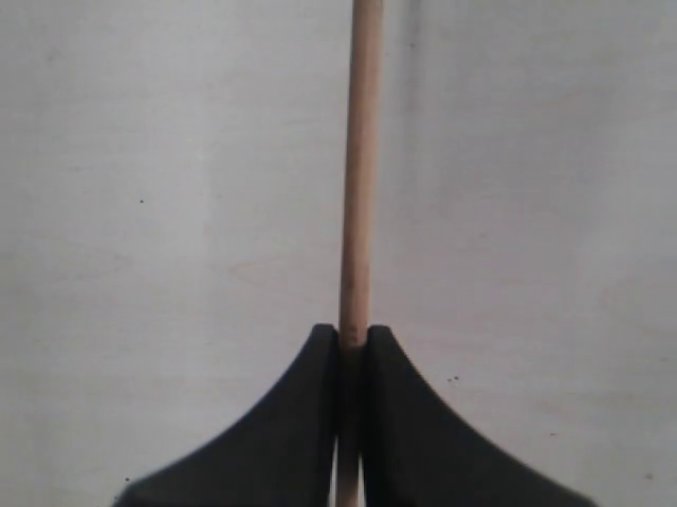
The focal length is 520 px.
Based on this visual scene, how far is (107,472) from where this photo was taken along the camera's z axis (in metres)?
0.22

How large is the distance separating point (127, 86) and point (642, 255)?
182 mm

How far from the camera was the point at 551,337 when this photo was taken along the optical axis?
7.60 inches

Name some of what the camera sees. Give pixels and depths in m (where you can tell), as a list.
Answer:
- thin brown wooden chopstick (360, 158)
- cream tabletop (160, 158): 0.174 m

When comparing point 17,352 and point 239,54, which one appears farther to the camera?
point 17,352

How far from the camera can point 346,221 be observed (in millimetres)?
178

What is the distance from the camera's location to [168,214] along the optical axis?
180mm

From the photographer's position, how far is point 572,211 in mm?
178

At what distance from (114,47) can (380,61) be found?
83 millimetres

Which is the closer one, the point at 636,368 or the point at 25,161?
the point at 25,161

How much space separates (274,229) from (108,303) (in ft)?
0.22

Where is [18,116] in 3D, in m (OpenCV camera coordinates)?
(-0.103, -0.038, 0.170)

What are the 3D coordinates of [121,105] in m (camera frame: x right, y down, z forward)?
(-0.070, -0.041, 0.169)

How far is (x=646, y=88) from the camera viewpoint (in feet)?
0.55

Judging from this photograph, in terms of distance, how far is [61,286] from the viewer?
18.9 cm

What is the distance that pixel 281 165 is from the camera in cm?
17.5

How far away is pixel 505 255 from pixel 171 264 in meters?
0.12
